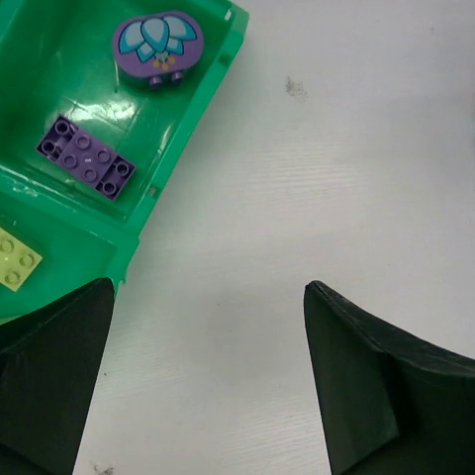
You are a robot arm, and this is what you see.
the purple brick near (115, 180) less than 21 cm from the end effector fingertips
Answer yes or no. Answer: Yes
